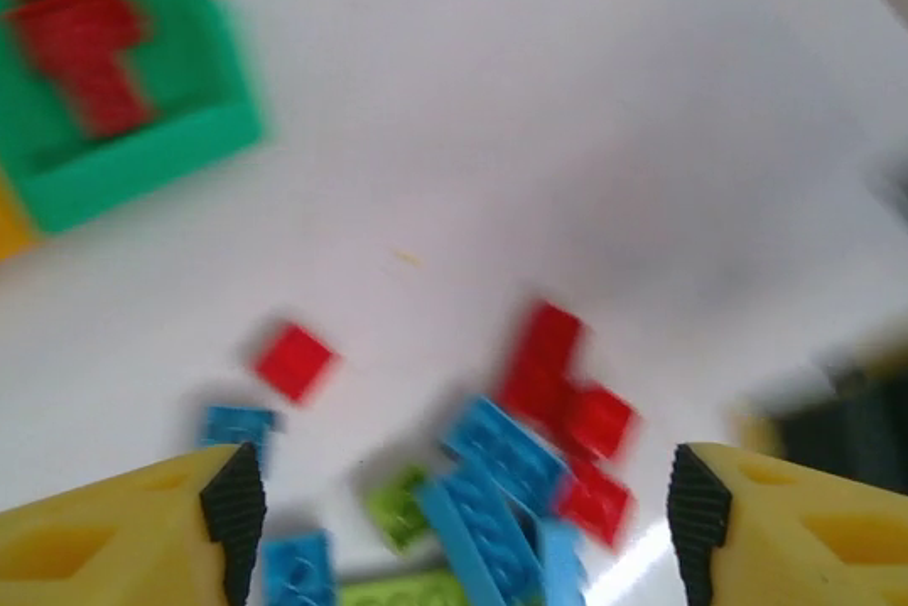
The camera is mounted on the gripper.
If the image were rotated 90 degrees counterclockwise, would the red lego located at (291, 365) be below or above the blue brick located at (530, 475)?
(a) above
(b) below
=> b
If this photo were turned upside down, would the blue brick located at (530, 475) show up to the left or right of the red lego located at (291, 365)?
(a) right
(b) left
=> b
